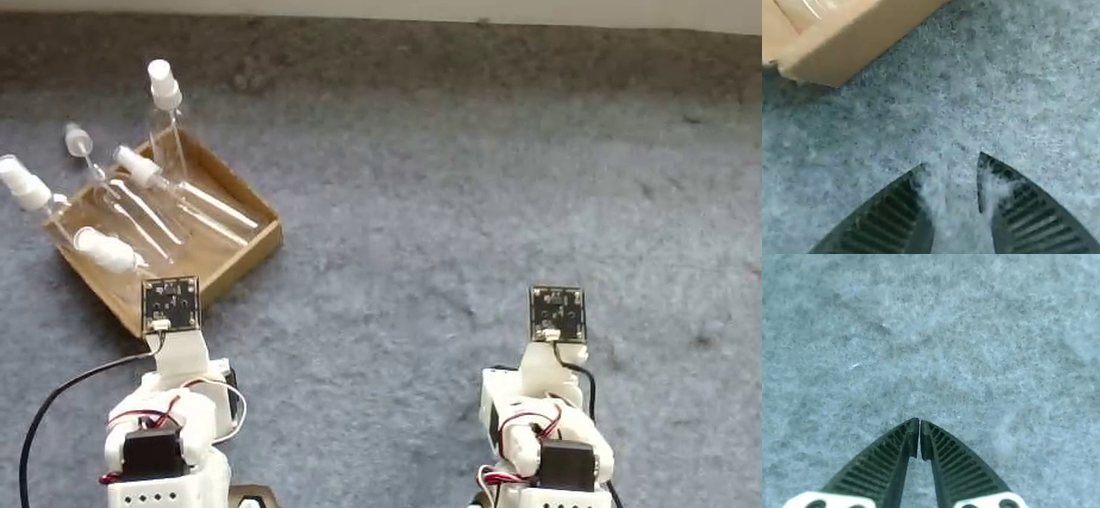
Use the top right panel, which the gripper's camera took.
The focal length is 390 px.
Say the depth of the point at <966, 215>. Report lengths in mm. Leave out the unit.

133

Farther one, the point at <843, 237> or the point at <897, 28>?

point at <897, 28>

Distance of the point at <1034, 21> from the lens in mm? Leave out the unit.

132

Is the point at <930, 167> less than 320 millimeters away from where the picture was taken?

Yes.

What distance is the point at <983, 91> from the camera at in mm? Leave out the unit.

133

